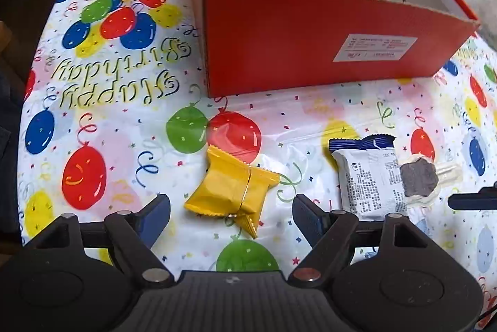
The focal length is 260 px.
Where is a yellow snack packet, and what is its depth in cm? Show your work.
Pixel: (233, 188)
Opposite edges: (204, 179), (262, 204)
Size in pixels = sqrt((262 - 204)**2 + (204 - 179)**2) = 63 px
True size ~ 4.2 cm
Depth = focal length * true size / size in pixels = 260 * 4.2 / 63 = 17.3 cm
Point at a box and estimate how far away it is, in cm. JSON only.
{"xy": [264, 37], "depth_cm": 15.4}
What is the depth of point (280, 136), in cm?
20.4
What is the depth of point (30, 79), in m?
0.221
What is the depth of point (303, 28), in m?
0.150
